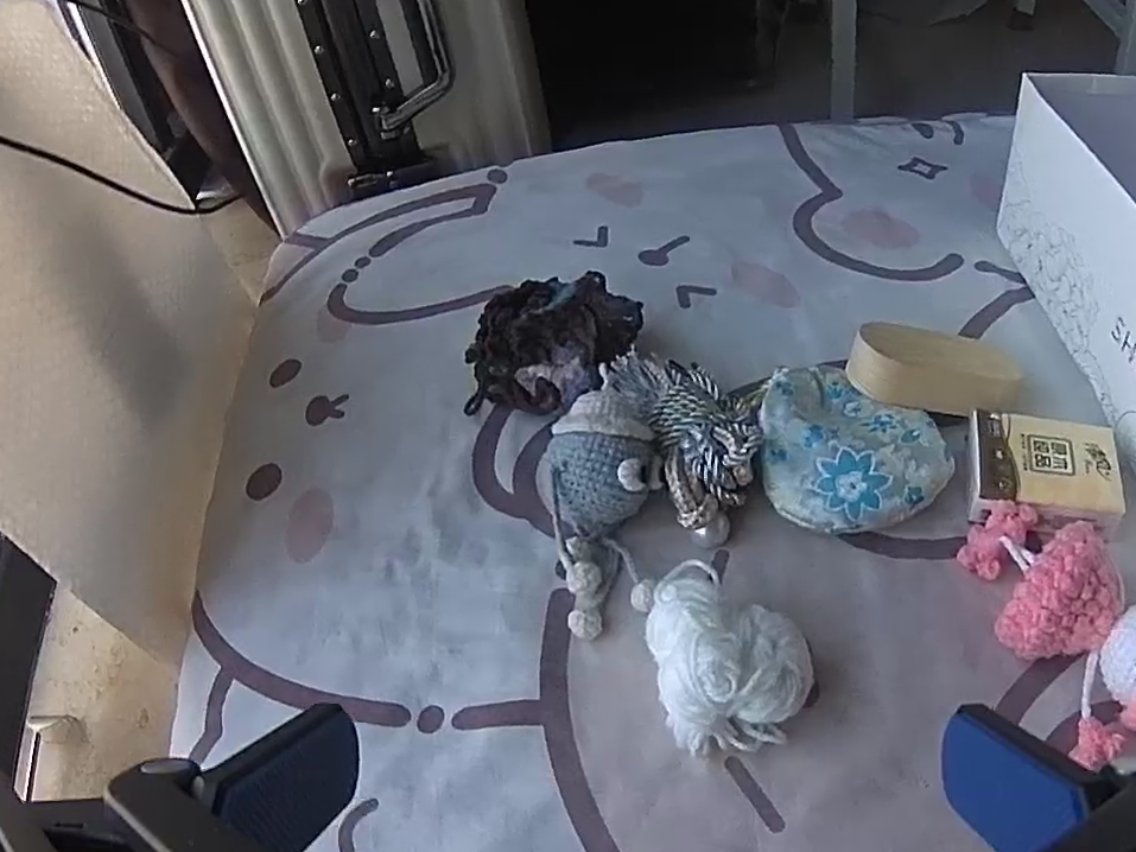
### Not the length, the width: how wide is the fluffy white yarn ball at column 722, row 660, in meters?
0.060 m wide.

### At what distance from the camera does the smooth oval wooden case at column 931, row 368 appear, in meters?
Close to 0.401 m.

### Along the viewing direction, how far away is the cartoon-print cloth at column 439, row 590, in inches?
I'd say 15.9 in.

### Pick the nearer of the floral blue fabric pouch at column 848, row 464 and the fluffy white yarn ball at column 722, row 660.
Looks like the fluffy white yarn ball.

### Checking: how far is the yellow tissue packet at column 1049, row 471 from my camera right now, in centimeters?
Close to 37.6 cm.

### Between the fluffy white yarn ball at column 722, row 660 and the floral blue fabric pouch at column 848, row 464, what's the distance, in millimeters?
About 118 mm.

